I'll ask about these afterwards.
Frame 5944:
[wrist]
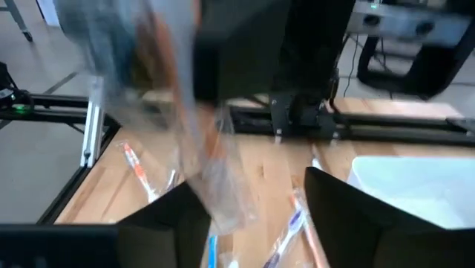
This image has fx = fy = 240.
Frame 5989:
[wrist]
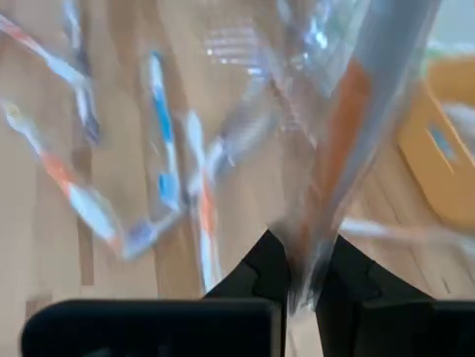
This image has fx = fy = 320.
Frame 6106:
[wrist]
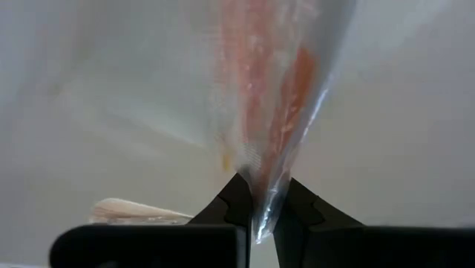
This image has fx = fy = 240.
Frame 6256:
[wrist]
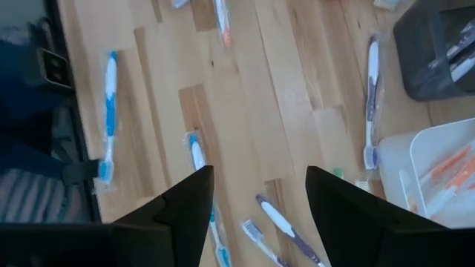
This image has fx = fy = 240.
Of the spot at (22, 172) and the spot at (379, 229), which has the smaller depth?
spot at (379, 229)
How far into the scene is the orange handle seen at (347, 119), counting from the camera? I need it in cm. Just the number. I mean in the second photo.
6.1
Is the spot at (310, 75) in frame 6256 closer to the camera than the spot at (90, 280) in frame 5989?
no
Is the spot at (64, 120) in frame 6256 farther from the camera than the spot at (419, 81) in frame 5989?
yes
